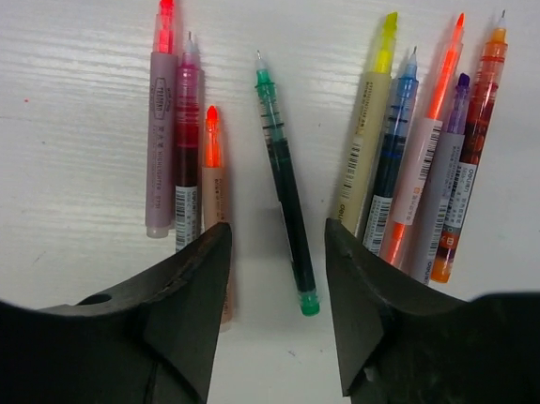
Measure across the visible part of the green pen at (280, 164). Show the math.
True span ≈ 12.4 cm
Opposite edges: (257, 52), (313, 315)
Span in the image = √((313 - 257)² + (315 - 52)²) = 269 px
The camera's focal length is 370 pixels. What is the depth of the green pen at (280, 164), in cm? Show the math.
Distance = focal length · true span / span in the image = 370 · 12.4 / 269 = 17.1 cm
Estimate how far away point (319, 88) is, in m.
0.162
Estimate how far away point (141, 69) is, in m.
0.159
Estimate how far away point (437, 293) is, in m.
0.077
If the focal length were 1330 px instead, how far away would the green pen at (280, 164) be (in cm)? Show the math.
Distance = focal length · true span / span in the image = 1330 · 12.4 / 269 = 61.3 cm
